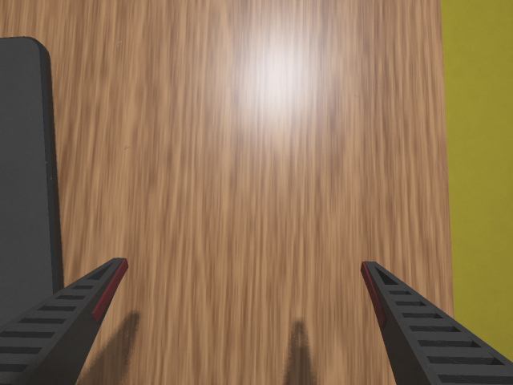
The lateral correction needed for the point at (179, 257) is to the left.
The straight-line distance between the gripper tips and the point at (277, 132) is 0.099 m.
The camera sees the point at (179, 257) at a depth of 0.175 m.
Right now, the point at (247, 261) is 0.068 m from the gripper tips.
